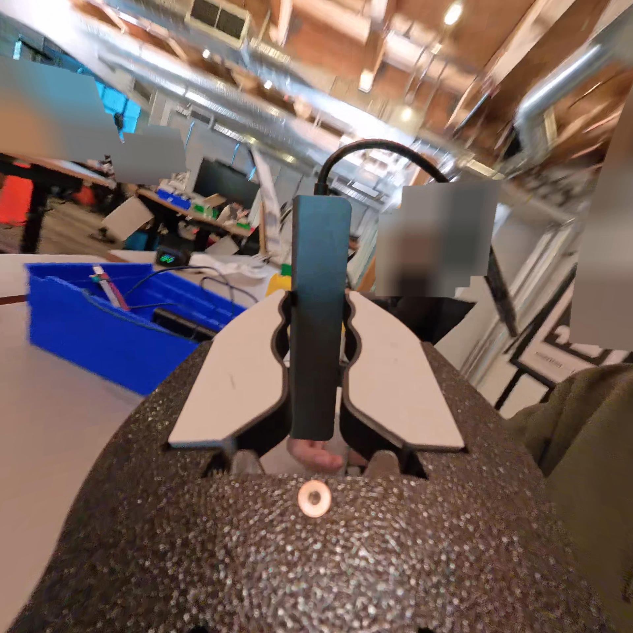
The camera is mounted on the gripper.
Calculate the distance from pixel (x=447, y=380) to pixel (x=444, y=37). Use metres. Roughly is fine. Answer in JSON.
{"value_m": 4.2}
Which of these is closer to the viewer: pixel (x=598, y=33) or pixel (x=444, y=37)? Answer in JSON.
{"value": "pixel (x=598, y=33)"}
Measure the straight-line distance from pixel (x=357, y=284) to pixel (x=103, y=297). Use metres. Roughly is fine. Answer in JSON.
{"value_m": 4.1}
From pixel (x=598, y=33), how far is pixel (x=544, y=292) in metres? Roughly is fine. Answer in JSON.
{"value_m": 2.6}
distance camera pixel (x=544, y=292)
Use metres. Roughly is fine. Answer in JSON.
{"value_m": 3.3}
